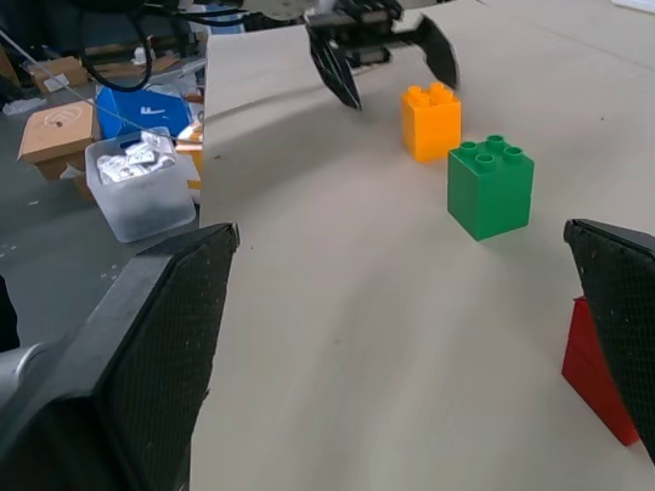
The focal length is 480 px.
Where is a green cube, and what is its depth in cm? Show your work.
Pixel: (490, 174)
Edges: (489, 237), (492, 135)
Span in pixels = sqrt((492 - 489)^2 + (237 - 135)^2) = 102 px
Physical span ≈ 5.2 cm
Depth = focal length * physical span / span in pixels = 480 * 5.2 / 102 = 24.5 cm
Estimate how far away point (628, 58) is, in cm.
45.4
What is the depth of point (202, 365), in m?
0.080
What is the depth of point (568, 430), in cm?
15.3
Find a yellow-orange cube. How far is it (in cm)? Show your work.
Pixel: (430, 111)
Edges: (429, 89), (433, 160)
Span in pixels = sqrt((433 - 429)^2 + (160 - 89)^2) = 71 px
Physical span ≈ 4.6 cm
Depth = focal length * physical span / span in pixels = 480 * 4.6 / 71 = 31.1 cm
